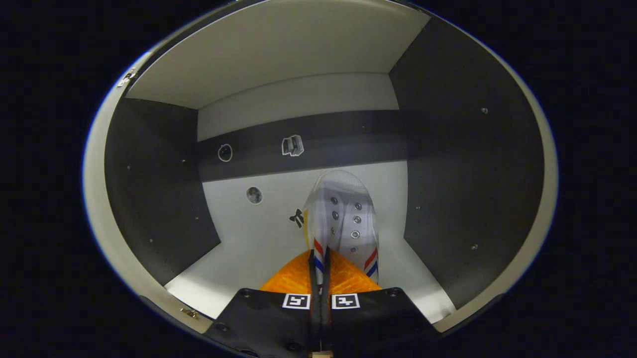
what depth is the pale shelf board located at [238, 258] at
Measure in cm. approximately 28.6 cm
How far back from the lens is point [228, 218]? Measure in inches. approximately 13.0 in
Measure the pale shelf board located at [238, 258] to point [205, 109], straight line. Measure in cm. approximately 42.3 cm
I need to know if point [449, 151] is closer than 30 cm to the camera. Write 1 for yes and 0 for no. 1
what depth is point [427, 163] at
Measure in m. approximately 0.215 m
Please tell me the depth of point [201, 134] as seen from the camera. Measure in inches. approximately 11.7 in
